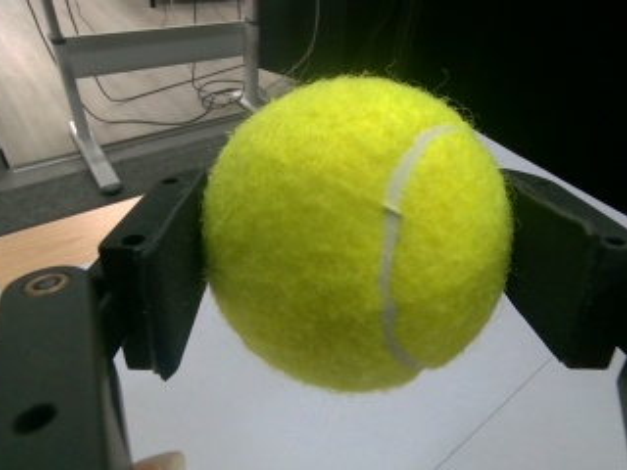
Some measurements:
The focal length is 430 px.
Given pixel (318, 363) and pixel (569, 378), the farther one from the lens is pixel (569, 378).
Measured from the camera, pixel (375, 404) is 300 mm away.
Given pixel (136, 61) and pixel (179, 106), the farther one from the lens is pixel (179, 106).
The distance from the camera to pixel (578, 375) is 344 mm.
